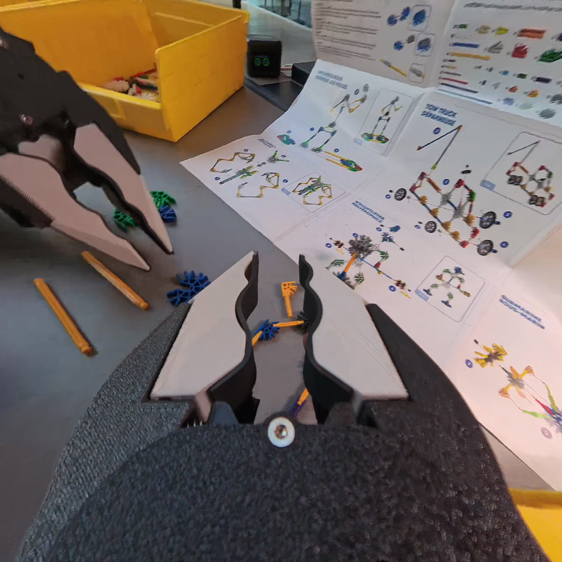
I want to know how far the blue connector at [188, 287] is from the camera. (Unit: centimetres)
21.3cm.

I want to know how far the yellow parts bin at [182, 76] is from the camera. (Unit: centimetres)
30.3cm.

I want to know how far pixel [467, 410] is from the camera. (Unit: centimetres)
6.0cm.

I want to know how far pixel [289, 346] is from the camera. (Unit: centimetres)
19.1cm.

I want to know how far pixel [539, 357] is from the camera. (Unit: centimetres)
20.4cm.

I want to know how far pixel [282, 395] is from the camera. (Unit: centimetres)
17.0cm.

